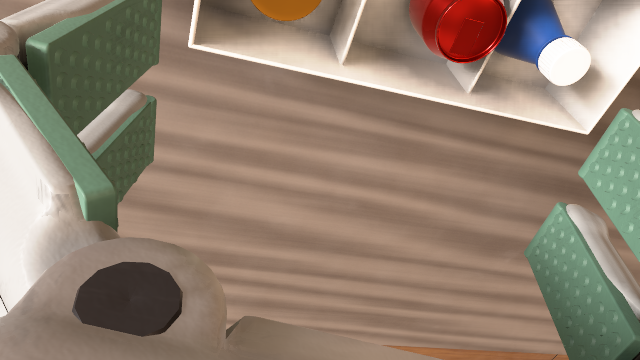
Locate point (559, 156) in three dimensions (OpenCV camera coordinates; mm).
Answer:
(236, -23, 477)

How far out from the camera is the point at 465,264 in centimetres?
56.7

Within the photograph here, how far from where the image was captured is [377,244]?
524 mm

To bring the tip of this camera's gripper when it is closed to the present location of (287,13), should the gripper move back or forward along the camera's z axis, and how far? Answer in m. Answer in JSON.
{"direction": "forward", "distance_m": 0.159}

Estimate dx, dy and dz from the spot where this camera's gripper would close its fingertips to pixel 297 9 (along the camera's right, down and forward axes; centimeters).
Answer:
(-2.6, -8.9, 15.8)

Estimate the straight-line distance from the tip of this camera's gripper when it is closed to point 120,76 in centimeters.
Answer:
6.2

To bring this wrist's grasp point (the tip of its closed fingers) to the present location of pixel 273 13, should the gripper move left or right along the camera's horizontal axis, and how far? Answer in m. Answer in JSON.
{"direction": "left", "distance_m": 0.040}

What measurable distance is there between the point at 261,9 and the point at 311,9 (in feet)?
0.097

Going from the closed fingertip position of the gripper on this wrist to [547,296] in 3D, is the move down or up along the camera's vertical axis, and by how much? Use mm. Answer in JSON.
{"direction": "down", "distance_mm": 43}

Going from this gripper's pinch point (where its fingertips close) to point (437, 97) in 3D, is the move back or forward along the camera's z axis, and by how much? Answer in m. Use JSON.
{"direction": "forward", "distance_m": 0.204}

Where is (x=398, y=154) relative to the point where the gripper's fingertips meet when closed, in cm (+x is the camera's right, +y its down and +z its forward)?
(6.0, -1.2, 32.0)

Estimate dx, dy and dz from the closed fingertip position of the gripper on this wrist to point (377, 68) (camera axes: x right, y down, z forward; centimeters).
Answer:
(2.8, -6.7, 21.2)

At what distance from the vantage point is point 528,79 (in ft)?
1.347

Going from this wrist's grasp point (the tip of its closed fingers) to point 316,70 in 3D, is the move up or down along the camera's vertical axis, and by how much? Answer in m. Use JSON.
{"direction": "up", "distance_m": 0.058}

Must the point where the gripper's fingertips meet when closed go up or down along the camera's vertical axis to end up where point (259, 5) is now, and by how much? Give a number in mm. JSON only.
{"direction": "up", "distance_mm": 90}

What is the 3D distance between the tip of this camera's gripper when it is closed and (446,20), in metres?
0.210

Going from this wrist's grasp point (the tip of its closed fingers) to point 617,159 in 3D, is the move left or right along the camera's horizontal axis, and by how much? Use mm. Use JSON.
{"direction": "right", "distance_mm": 58}

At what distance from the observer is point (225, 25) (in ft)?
1.048
